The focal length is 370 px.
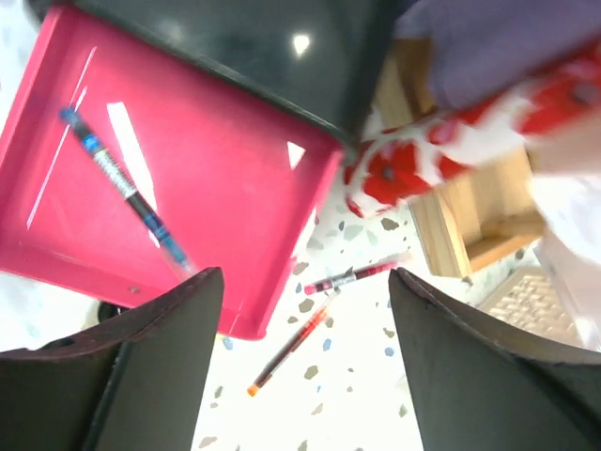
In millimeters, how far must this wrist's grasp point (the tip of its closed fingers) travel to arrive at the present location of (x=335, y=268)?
264

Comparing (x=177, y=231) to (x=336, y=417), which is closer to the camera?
(x=177, y=231)

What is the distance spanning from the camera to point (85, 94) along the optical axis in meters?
0.216

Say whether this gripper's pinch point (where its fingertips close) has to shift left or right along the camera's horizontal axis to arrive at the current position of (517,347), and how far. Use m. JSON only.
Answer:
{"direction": "right", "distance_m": 0.041}

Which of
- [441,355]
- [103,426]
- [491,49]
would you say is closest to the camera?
[103,426]

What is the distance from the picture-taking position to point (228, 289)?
25.8 centimetres

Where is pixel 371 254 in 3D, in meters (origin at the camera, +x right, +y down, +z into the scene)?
(0.073, 0.026, 0.428)

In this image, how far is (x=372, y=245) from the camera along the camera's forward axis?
1.409ft

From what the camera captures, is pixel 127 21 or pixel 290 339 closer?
pixel 127 21

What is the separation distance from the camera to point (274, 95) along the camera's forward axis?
201 millimetres

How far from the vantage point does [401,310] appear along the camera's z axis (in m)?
0.133

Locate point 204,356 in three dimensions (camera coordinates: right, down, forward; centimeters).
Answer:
(-3.5, 4.2, 12.4)

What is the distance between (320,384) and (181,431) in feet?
1.037

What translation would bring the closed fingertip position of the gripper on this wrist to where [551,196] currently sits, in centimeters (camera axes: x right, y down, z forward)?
(11.6, -3.4, 2.2)

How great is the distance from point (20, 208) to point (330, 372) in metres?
0.316

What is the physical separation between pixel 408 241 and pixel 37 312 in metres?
0.382

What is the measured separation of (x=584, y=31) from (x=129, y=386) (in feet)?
0.865

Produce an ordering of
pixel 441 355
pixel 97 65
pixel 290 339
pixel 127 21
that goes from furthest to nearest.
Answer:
pixel 290 339 > pixel 97 65 > pixel 127 21 > pixel 441 355

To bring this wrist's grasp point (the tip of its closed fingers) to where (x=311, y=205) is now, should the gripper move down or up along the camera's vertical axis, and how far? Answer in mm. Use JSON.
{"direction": "up", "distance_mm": 35}

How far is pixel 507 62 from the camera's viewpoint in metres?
0.236

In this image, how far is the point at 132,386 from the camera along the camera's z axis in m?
0.075

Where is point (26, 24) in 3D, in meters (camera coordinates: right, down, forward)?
(-0.242, -0.178, 0.315)

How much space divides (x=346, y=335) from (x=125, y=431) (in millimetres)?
355

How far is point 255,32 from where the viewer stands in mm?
198

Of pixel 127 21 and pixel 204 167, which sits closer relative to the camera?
pixel 127 21

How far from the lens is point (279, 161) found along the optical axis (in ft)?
0.842

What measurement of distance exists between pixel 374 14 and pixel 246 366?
12.65 inches
